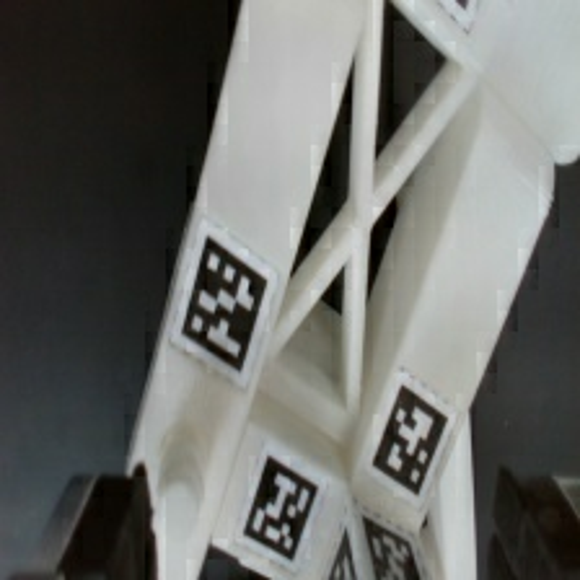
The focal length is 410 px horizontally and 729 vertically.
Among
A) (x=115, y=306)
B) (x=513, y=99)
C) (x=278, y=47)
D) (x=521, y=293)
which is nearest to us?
(x=278, y=47)

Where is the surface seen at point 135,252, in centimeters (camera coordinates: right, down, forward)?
(-8.4, -1.0, 21.8)

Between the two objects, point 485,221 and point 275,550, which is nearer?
point 485,221

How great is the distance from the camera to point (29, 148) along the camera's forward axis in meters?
0.200

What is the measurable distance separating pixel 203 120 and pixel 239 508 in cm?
11.5

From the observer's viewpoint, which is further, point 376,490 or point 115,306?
point 115,306

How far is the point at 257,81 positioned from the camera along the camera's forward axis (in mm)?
110

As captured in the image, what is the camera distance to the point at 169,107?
0.670 feet

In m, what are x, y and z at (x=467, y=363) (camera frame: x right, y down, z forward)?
(0.058, 0.015, 0.138)

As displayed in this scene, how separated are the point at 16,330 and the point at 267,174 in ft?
0.583

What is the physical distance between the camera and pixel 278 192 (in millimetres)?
117

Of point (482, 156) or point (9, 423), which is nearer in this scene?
point (482, 156)

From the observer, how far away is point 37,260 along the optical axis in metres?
0.213

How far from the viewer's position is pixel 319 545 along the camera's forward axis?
14.8 centimetres

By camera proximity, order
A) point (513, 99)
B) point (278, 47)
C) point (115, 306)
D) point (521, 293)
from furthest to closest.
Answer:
1. point (521, 293)
2. point (115, 306)
3. point (513, 99)
4. point (278, 47)

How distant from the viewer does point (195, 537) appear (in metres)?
0.140

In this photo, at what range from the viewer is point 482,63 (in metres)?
0.125

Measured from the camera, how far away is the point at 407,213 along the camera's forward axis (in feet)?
0.489

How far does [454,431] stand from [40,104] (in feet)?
0.660

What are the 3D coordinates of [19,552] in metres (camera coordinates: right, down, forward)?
(-0.168, 0.092, 0.250)

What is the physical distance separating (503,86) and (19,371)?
24.4 cm

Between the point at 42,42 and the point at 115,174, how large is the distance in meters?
0.045

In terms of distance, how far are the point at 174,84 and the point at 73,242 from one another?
2.80 inches
